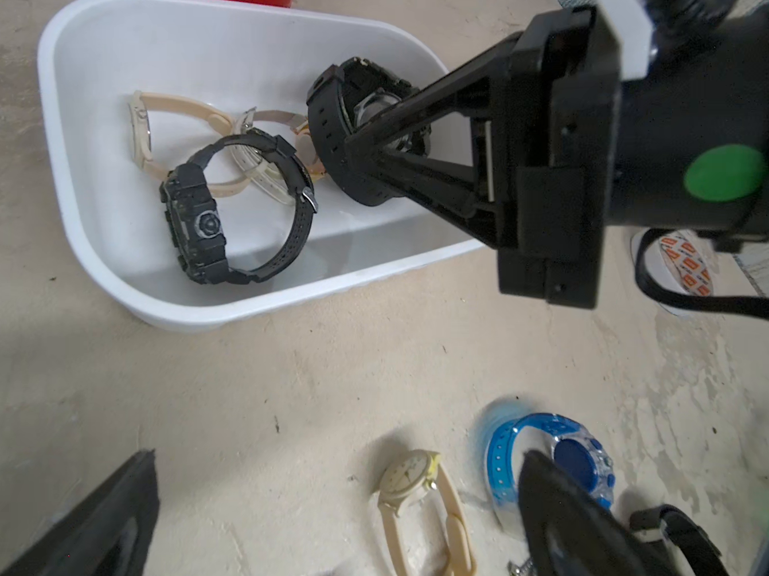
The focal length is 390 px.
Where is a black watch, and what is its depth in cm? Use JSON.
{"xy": [192, 217], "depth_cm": 17.4}
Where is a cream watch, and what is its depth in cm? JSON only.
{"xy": [414, 475], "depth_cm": 19.4}
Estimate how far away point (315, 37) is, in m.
0.245
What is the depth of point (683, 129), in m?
0.099
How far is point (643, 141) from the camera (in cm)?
10.3
